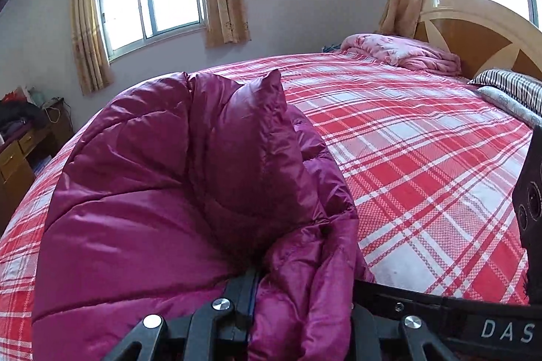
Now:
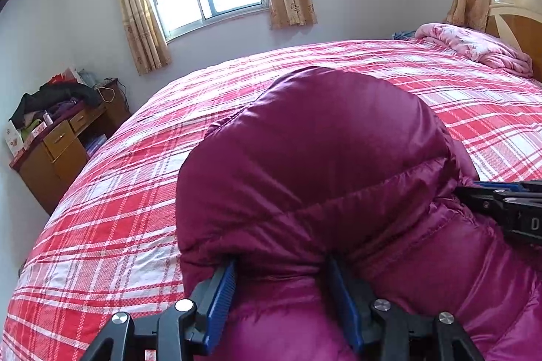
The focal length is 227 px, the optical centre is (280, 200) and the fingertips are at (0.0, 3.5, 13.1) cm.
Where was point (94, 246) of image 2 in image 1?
[37, 244]
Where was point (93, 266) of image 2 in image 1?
[36, 258]
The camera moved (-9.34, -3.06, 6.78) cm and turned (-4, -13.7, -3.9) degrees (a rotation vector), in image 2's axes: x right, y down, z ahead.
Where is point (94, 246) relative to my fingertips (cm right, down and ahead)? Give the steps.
Same point in image 1: (37, 244)
Lens distortion: too large to triangulate
Estimated depth ≈ 20.5 cm
Right of the camera ≈ -22.9 cm
Down from the camera ≈ 5.8 cm
From the fingertips = (right, down, depth) − fingertips = (-22.9, 5.8, 20.5) − (0.0, 3.5, 13.1) = (-22.9, 2.3, 7.4) cm
Between the fingers? no
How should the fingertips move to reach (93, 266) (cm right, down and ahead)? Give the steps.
Same point in image 1: (36, 258)
Lens distortion: large, but it mostly cancels out here
Corrected for the turn = (36, 258) rotated by (4, 13.7, 3.9) degrees = (130, 221)
Disparity in y = 221 − 266 = -45 px
Pixels from centre = 221 − 200 = 21 px
Depth = (focal length × move down − pixels from centre × move ahead) / disparity = (227 × (-3.06) − 21 × 6.78) / (-45) = (-694.62 − 142.38) / (-45) = -837 / (-45) = 18.6 cm
Right of the camera ≈ -21.5 cm
Down from the camera ≈ 7.6 cm
From the fingertips = (right, down, depth) − fingertips = (-21.5, 7.6, 18.6) − (0.0, 3.5, 13.1) = (-21.5, 4.1, 5.5) cm
Between the fingers? no
